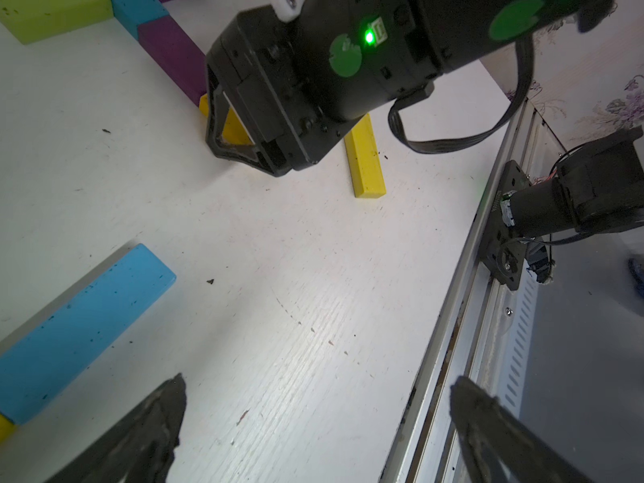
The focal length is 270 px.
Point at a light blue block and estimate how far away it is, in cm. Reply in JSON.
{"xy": [20, 383], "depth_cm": 12.4}
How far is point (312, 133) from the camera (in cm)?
14.4
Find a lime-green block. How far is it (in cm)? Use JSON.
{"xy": [33, 19], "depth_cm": 16.4}
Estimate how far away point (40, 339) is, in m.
0.130
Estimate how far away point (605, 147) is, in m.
0.291
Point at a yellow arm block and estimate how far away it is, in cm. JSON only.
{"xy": [368, 185], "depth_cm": 25.8}
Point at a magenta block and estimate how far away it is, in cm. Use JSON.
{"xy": [165, 41], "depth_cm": 20.0}
